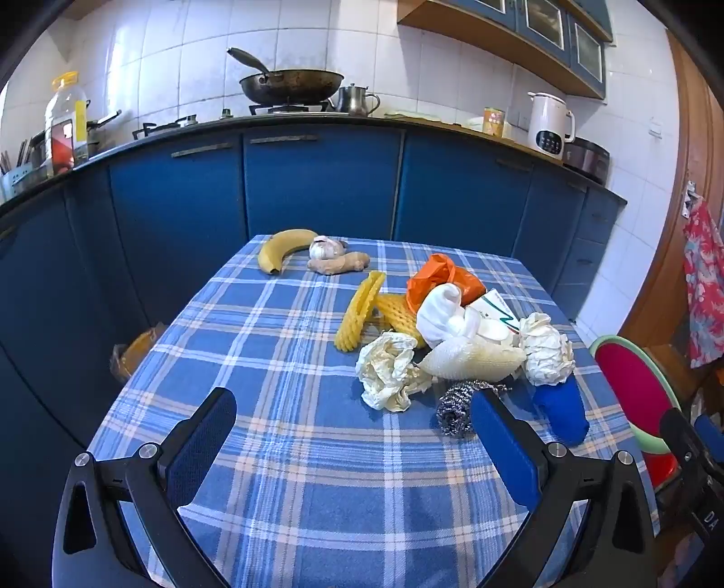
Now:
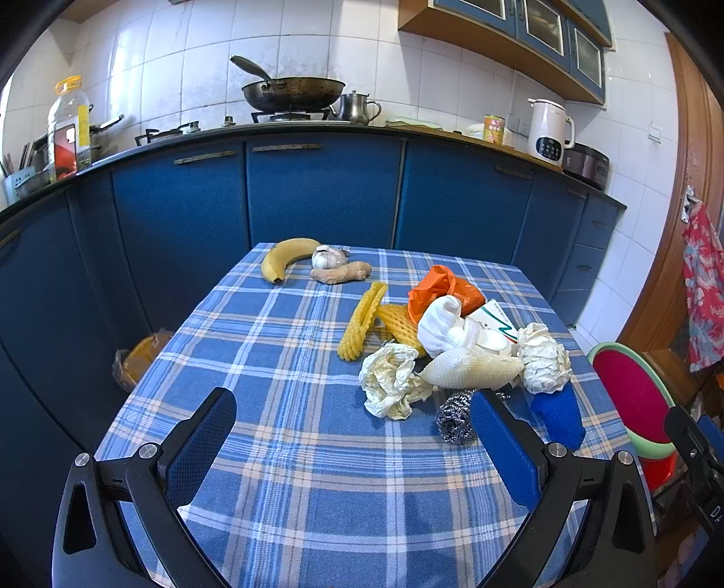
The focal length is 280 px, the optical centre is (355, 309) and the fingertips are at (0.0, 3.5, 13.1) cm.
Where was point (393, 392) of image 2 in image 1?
[391, 383]
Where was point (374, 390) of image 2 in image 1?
[372, 381]
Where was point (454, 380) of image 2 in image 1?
[454, 370]
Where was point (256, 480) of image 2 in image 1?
[249, 474]
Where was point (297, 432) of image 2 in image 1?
[292, 424]
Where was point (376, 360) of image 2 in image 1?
[373, 350]
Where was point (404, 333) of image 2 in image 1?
[403, 323]
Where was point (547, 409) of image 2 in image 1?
[550, 401]
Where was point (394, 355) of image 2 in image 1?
[392, 344]
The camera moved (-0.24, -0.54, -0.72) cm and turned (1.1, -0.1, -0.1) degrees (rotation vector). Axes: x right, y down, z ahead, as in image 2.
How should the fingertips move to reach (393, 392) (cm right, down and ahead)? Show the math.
Match in image 1: (391, 383)
Lens distortion: small
Without the rotation = (391, 383) rotated by (-1.1, 0.1, 0.1) degrees = (392, 389)
Shift in y = 389 - 392 = -3 px, too small to triangulate
Estimated depth ≈ 21.2 cm
Right of the camera ≈ 3.0 cm
Down from the camera ≈ 6.6 cm
From the fingertips = (right, down, depth) - fingertips = (3.0, 6.6, 21.2) - (0.0, 3.5, 13.1) = (3.0, 3.1, 8.1) cm
Would closing now pinch that exact spot? no
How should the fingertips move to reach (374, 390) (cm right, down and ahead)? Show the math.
Match in image 1: (372, 381)
Lens distortion: small
Without the rotation = (372, 381) rotated by (-1.1, 0.1, 0.1) degrees = (372, 387)
Shift in y = 387 - 390 = -3 px, too small to triangulate
Estimated depth ≈ 21.6 cm
Right of the camera ≈ 1.5 cm
Down from the camera ≈ 6.5 cm
From the fingertips = (right, down, depth) - fingertips = (1.5, 6.5, 21.6) - (0.0, 3.5, 13.1) = (1.5, 3.0, 8.5) cm
Would closing now pinch that exact spot? no
